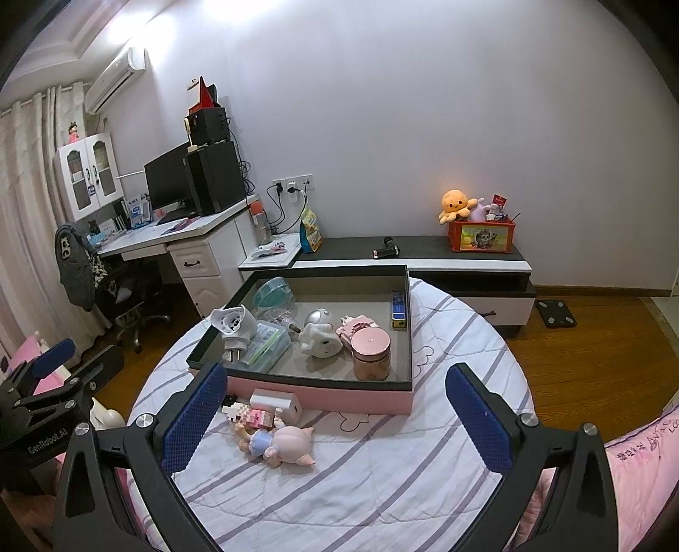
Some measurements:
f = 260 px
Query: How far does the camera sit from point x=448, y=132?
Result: Approximately 42 in.
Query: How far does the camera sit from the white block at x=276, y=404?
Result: Approximately 10 in.
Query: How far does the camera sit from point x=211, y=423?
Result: Approximately 11 in.
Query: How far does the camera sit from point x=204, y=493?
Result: Approximately 8 in.
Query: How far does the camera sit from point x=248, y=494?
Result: Approximately 8 in.
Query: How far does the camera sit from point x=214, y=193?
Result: Approximately 47 in.
